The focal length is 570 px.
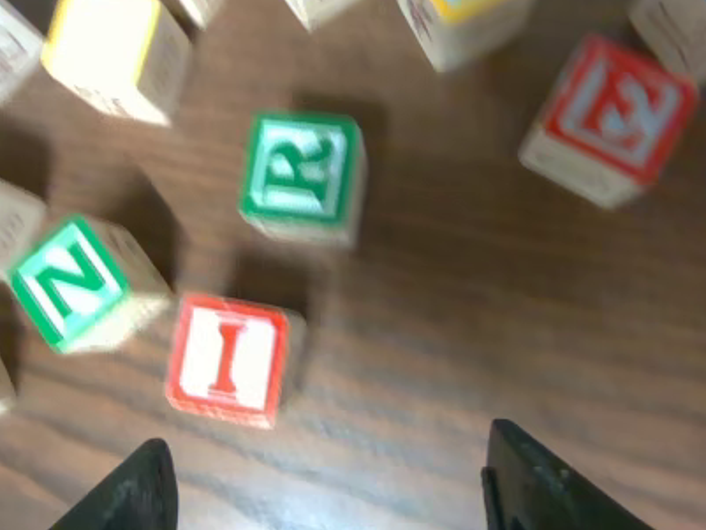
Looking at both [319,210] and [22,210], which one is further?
[22,210]

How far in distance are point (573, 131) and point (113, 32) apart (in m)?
0.132

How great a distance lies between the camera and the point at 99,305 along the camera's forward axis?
0.155 meters

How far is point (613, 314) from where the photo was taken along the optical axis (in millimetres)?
173

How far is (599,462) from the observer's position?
0.168 metres

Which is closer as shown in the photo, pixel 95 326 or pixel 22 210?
pixel 95 326

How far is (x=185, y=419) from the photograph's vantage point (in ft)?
0.588

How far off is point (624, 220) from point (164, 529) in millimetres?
152

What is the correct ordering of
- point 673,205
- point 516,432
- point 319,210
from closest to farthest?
1. point 516,432
2. point 319,210
3. point 673,205

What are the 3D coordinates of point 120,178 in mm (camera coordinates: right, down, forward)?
(-80, -30, 191)

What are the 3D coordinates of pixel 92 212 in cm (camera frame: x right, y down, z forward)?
(-9.0, -1.8, 19.1)

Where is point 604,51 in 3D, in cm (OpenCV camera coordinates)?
(6.5, -5.5, 15.2)

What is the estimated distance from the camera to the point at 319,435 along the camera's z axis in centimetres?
17.5

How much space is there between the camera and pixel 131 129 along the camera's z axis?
193 millimetres

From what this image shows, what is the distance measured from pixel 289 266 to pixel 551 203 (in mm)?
83

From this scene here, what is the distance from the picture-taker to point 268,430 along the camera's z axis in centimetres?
17.7

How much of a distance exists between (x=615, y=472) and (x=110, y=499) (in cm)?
14.6

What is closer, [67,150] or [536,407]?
[536,407]

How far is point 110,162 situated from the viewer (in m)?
0.192

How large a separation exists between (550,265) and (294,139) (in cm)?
8.5

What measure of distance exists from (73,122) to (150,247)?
5.5 cm

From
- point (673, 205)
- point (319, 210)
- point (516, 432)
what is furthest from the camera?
point (673, 205)

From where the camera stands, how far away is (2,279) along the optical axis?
0.190m
